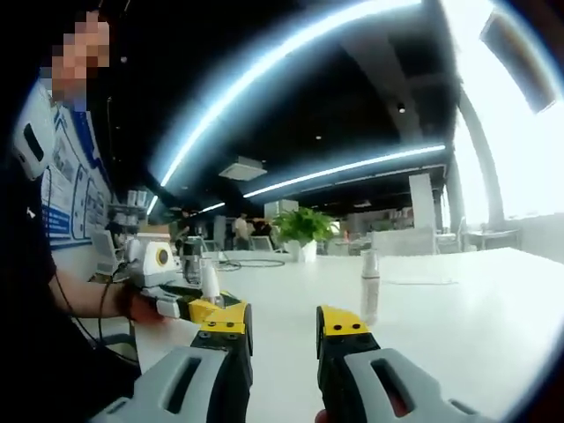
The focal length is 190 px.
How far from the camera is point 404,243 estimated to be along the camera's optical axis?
3.418 feet

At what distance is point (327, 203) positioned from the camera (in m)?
5.59

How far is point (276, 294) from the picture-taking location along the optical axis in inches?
17.91

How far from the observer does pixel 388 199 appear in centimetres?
510.4

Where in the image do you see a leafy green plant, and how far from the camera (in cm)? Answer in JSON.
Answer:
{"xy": [302, 226], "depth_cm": 97.9}

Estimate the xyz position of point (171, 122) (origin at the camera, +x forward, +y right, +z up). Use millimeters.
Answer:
(2383, -1996, 1614)

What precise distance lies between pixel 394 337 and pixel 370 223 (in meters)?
5.49

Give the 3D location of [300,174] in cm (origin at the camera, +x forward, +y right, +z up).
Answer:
(453.0, 27.3, 107.9)

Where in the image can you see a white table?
(458, 326)

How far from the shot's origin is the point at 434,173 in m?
4.13

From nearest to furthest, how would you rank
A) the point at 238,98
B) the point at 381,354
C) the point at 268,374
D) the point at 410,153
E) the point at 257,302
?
the point at 381,354
the point at 268,374
the point at 257,302
the point at 238,98
the point at 410,153

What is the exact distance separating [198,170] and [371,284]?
4.66m

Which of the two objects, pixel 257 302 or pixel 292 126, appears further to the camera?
pixel 292 126

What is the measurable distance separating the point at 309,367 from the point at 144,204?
595.6cm

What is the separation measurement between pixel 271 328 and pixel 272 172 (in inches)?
171.60

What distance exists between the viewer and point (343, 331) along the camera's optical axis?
0.07 meters

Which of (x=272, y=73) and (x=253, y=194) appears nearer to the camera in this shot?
(x=272, y=73)

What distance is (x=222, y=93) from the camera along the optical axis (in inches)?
80.64

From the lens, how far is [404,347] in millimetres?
158
